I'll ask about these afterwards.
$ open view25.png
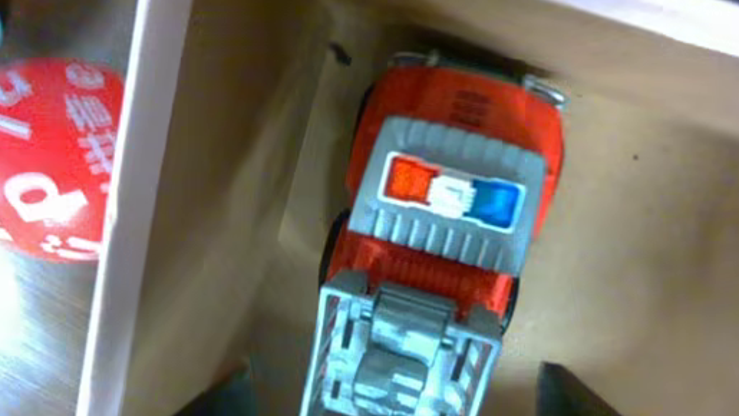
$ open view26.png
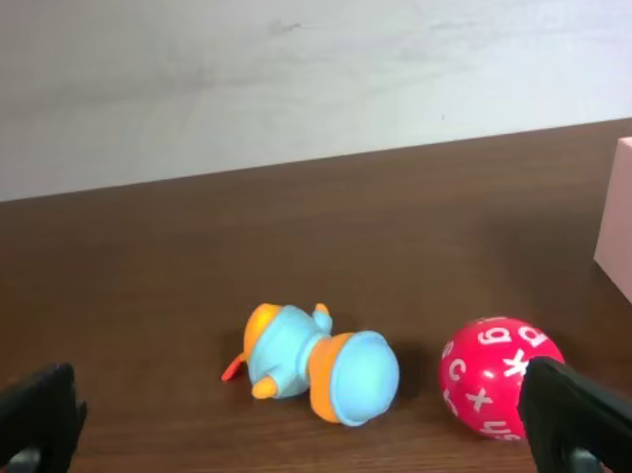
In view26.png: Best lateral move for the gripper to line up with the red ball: right.
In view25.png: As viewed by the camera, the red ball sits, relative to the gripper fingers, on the left.
